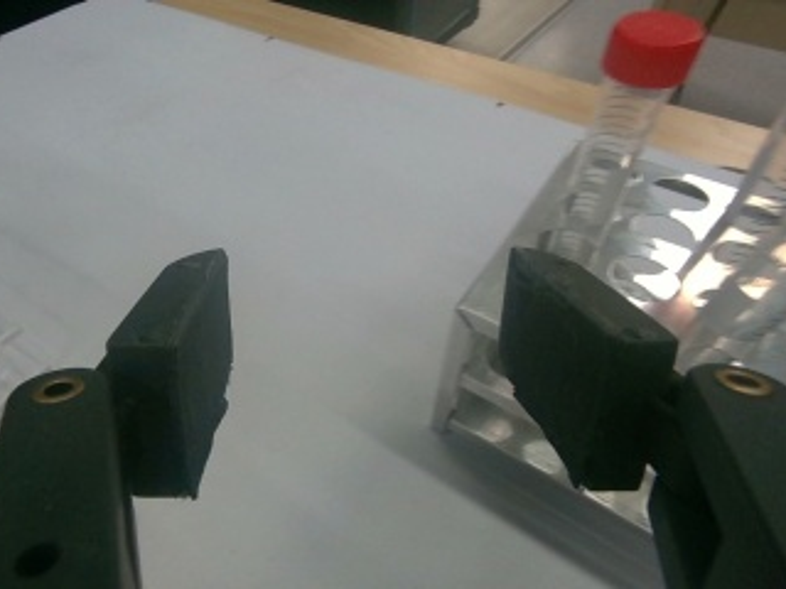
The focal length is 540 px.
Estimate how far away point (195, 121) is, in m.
0.356
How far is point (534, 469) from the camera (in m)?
0.183
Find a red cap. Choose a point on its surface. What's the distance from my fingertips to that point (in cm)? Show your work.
Where the fingertips would meet: pixel (371, 325), depth ~ 11.2 cm
Red cap: pixel (657, 35), depth ~ 12.9 cm
Ahead = object depth - fingertip depth = 12.9 - 11.2 = 1.7 cm
Right of the fingertips ~ 7.1 cm
Down from the fingertips ~ -7.0 cm
Total distance = sqrt(ahead**2 + right**2 + down**2) = sqrt(1.7**2 + 7.1**2 + (-7.0)**2) = 10.1 cm
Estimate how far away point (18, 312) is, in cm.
25.0
